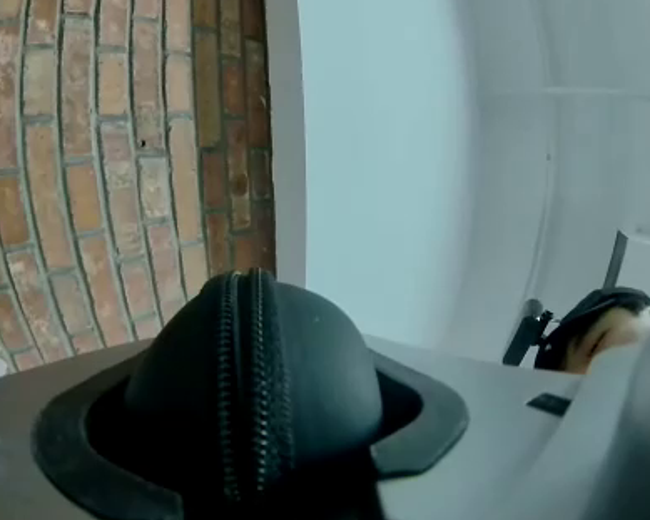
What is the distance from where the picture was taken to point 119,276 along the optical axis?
342 millimetres

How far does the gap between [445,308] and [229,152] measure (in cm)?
165.6

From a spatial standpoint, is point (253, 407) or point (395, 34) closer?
point (253, 407)

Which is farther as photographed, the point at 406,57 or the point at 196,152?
the point at 406,57

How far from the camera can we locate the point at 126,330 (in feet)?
1.24

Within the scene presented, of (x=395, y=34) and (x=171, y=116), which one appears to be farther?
(x=395, y=34)

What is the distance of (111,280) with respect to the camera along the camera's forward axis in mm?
332

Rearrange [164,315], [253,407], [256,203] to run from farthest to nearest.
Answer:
[256,203]
[164,315]
[253,407]

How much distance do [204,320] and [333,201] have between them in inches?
16.87

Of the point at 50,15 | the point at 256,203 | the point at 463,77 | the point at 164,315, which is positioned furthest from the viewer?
the point at 463,77

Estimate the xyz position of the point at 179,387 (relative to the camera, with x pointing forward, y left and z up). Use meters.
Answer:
(0.077, 0.048, -0.048)

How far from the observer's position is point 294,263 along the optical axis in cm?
51.1

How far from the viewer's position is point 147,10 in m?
0.22

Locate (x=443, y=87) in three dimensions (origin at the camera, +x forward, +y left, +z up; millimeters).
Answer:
(878, -517, 650)

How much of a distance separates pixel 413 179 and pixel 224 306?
31.07 inches

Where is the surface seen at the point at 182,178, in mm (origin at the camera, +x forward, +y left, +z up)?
(381, 247, 142)

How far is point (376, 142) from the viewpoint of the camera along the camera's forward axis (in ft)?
1.85

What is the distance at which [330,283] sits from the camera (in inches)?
22.19

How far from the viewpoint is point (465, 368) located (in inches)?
80.80

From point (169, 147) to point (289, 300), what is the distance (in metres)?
0.40

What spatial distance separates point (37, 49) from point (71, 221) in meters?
0.28

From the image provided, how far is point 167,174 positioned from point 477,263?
2047mm

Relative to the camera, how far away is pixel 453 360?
2133 mm
